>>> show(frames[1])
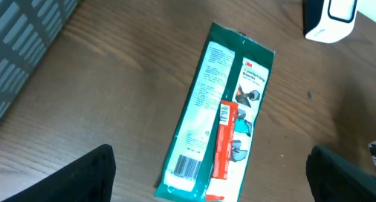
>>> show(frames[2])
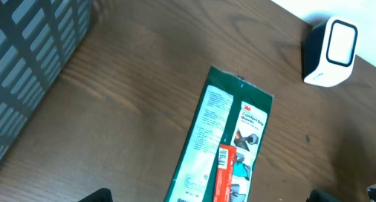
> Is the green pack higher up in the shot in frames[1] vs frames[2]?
Yes
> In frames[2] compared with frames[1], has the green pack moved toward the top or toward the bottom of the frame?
Toward the bottom
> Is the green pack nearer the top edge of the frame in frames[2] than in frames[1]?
No
